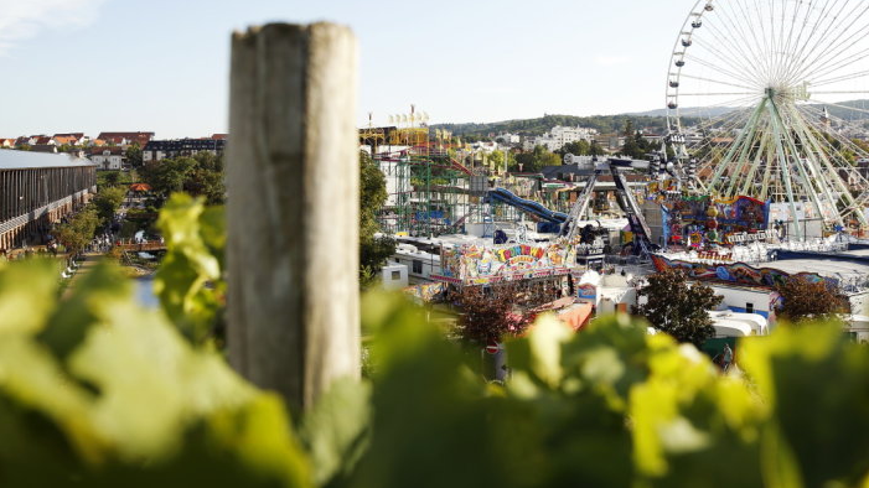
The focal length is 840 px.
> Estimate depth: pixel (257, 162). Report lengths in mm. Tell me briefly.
In this image, the depth of pixel (257, 162) is roughly 691 millimetres.
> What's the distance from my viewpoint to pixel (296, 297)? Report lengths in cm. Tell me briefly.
The depth of pixel (296, 297) is 69.1 centimetres.
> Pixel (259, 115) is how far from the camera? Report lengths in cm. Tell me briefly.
The distance between the lens and pixel (259, 115) is 69.1 centimetres.
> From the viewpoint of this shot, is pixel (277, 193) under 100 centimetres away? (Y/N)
Y
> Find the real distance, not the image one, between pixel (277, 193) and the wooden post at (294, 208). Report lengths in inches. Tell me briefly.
Straight-line distance, pixel (277, 193) to the wooden post at (294, 208): 0.7 inches.
